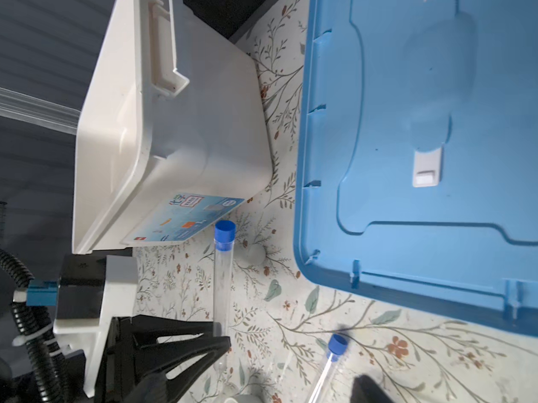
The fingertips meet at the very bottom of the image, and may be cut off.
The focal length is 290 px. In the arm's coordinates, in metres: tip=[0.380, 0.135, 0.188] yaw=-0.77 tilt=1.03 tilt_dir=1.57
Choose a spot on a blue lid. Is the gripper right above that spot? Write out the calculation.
Blue lid: pixel (527, 77)
Spot straight below the gripper: (438, 333)
Offset right in the picture ≈ 0.069 m
Offset up in the picture ≈ 0.150 m
Picture right, in the arm's axes = (cos(yaw), sin(yaw)) = (cos(-0.77), sin(-0.77)) = (0.718, -0.696)
Picture up, in the arm's axes = (-sin(yaw), cos(yaw)) = (0.696, 0.718)
Move = offset right · picture right + offset up · picture up = 0.069 · (0.718, -0.696) + 0.150 · (0.696, 0.718) = (0.154, 0.060) m
New position = tip + move = (0.380, 0.135) + (0.154, 0.060) = (0.534, 0.195) m
Distance to move = √(0.154² + 0.060²) = 0.165 m
Lined up (within 0.02 m)? 0.165 ≥ 0.02, so no
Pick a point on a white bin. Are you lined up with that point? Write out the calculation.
White bin: pixel (172, 160)
Spot straight below the gripper: (438, 333)
Offset right in the picture ≈ -0.153 m
Offset up in the picture ≈ 0.135 m
Picture right, in the arm's axes = (cos(yaw), sin(yaw)) = (cos(-0.77), sin(-0.77)) = (0.718, -0.696)
Picture up, in the arm's axes = (-sin(yaw), cos(yaw)) = (0.696, 0.718)
Move = offset right · picture right + offset up · picture up = -0.153 · (0.718, -0.696) + 0.135 · (0.696, 0.718) = (-0.016, 0.203) m
New position = tip + move = (0.380, 0.135) + (-0.016, 0.203) = (0.364, 0.338) m
Distance to move = √((-0.016)² + 0.203²) = 0.204 m
Lined up (within 0.02 m)? 0.204 ≥ 0.02, so no
